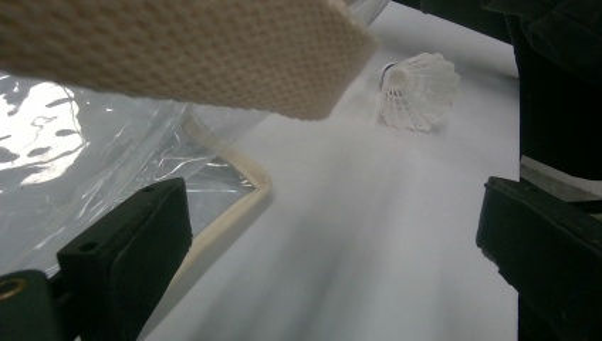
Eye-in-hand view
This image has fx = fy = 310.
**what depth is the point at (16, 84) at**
about 19.9 centimeters

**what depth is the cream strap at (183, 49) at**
about 4.2 centimeters

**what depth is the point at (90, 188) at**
about 15.5 centimeters

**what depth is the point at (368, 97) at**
about 28.5 centimeters

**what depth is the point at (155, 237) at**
about 7.1 centimeters

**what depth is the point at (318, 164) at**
about 20.8 centimeters

